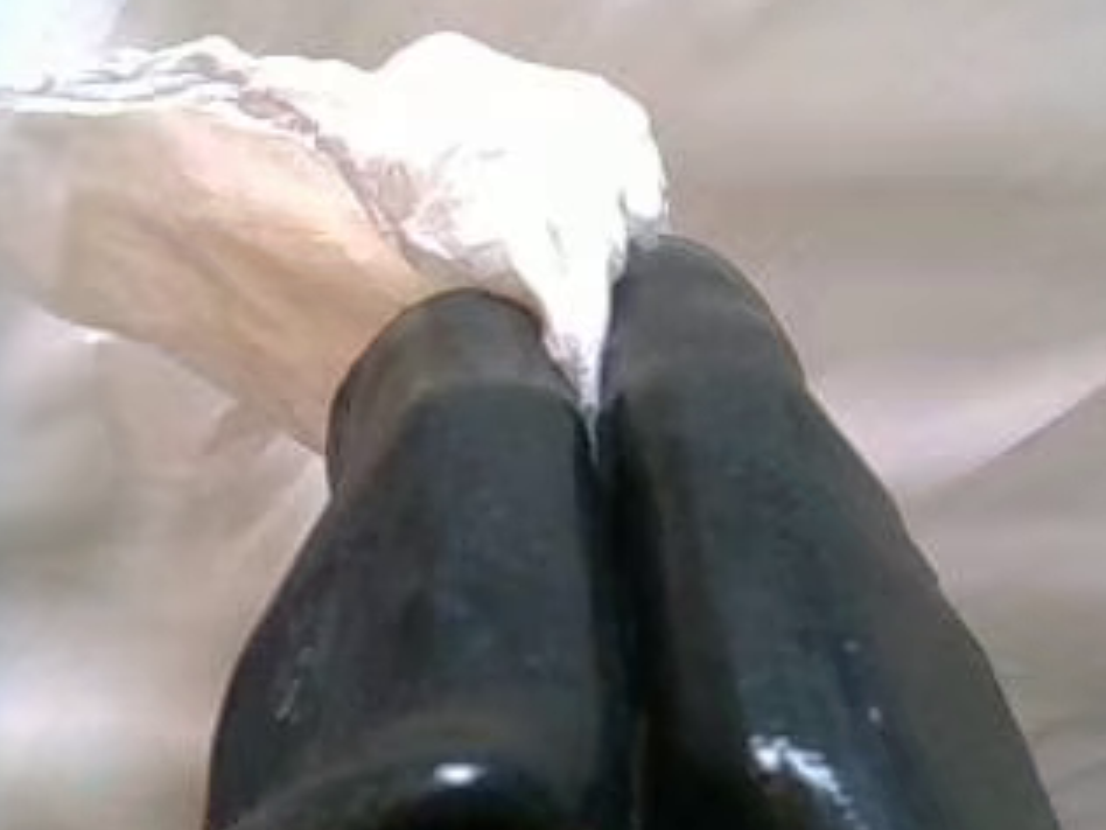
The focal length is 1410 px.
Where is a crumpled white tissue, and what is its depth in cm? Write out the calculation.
Location: (267, 197)
Edges: (273, 56), (278, 424)
Size in pixels = sqrt((278 - 273)**2 + (424 - 56)**2) = 368 px
Real size ~ 3.0 cm
Depth = focal length * real size / size in pixels = 1410 * 3.0 / 368 = 11.5 cm
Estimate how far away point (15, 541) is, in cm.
15.8
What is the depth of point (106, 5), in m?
0.157
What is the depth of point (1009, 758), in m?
0.063
